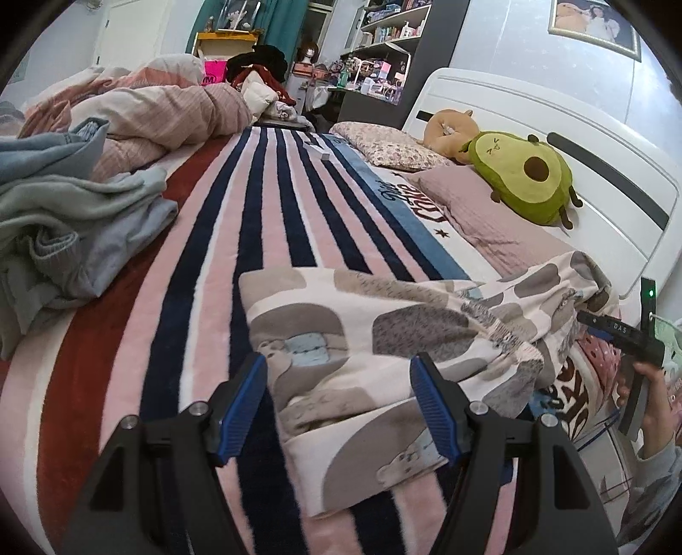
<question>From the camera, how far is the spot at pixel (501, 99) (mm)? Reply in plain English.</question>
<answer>Around 722 mm.</answer>
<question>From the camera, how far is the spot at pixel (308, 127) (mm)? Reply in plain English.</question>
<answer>Around 1671 mm.</answer>
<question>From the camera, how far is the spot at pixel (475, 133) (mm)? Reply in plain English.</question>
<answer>Around 825 mm.</answer>
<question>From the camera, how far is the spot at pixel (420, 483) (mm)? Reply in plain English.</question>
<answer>Around 148 mm.</answer>
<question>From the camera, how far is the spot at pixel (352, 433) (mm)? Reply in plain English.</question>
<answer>Around 133 mm.</answer>
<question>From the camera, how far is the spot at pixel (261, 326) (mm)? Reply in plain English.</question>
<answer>Around 187 mm.</answer>
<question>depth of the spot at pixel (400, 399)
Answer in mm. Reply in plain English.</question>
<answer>I'd say 157 mm.</answer>
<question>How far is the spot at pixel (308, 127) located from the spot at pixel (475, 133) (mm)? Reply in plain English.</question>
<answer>About 1279 mm apart.</answer>
